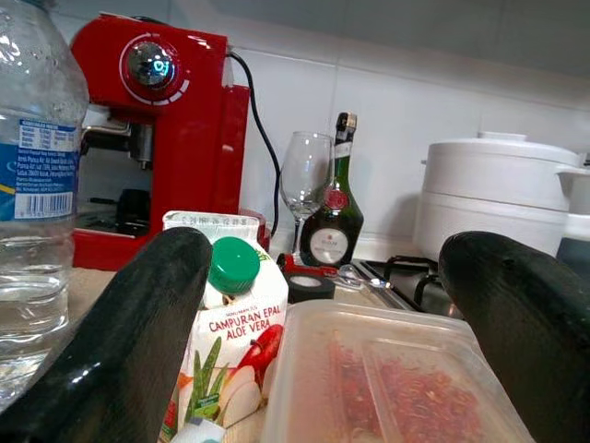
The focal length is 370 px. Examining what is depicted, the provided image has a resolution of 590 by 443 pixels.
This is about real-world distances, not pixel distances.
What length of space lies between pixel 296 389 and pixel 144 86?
0.365 m

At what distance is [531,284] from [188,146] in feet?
1.310

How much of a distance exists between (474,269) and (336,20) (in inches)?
25.95

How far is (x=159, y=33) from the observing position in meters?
0.399

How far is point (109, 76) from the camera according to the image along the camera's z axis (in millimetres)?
399

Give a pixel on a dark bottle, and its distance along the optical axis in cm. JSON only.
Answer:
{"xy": [330, 217], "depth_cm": 54.7}

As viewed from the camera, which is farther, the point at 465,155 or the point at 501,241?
the point at 465,155

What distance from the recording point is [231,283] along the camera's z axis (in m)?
0.184

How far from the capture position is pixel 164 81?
400mm

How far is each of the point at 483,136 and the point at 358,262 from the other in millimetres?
263

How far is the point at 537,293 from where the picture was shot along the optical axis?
0.067 m

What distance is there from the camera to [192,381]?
0.549 ft

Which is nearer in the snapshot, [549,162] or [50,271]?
[50,271]

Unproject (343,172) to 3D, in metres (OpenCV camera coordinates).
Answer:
(0.078, -0.071, 0.575)

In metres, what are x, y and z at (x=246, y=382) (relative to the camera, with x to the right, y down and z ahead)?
(-0.024, 0.085, 0.191)

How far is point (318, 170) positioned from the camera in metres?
0.545

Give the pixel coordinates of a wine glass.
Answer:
[306,175]

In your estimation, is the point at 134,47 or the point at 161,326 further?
the point at 134,47

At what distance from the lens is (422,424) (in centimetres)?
14.7
